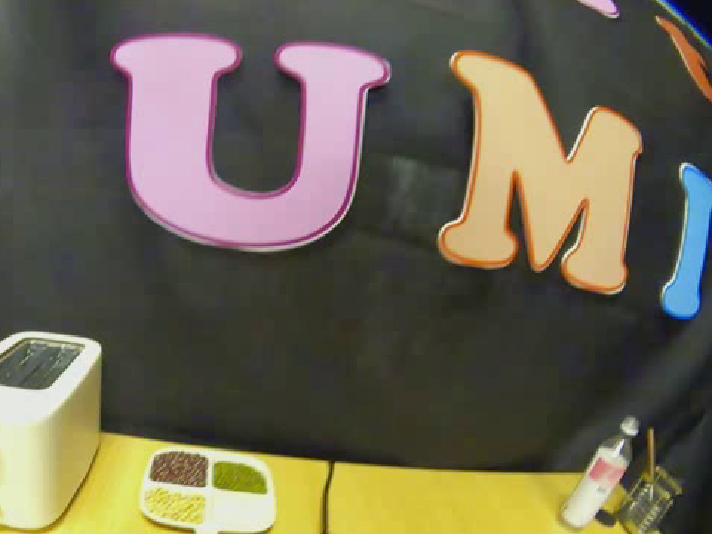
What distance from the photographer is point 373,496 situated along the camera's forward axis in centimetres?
53.6

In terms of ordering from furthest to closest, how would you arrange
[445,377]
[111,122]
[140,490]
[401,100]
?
[445,377] → [401,100] → [111,122] → [140,490]

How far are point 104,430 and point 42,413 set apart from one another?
0.836 ft

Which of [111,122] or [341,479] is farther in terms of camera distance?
[341,479]

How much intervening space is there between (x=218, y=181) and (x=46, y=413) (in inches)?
13.15

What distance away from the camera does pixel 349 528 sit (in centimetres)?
46.0

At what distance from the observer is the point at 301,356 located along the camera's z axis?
56.3 centimetres

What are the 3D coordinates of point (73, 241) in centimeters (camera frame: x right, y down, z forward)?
(-31.9, -4.5, 47.8)

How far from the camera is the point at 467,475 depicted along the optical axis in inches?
25.47

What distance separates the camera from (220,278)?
1.723 feet

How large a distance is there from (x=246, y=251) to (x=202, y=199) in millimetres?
83

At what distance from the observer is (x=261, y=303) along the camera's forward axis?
0.541 m

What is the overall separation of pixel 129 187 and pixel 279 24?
0.957 feet

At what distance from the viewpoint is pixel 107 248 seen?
0.490 meters

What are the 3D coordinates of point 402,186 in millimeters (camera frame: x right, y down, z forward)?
(61, -106, 553)

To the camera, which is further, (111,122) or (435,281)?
(435,281)

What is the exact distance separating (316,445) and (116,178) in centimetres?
45.7

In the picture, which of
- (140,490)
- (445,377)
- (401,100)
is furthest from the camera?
(445,377)

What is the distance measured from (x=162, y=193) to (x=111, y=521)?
0.409 metres

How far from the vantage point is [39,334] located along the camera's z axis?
18.34 inches

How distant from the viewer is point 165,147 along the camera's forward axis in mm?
491

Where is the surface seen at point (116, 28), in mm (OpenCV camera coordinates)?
(-231, -342, 459)

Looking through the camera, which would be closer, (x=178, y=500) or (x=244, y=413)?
(x=178, y=500)
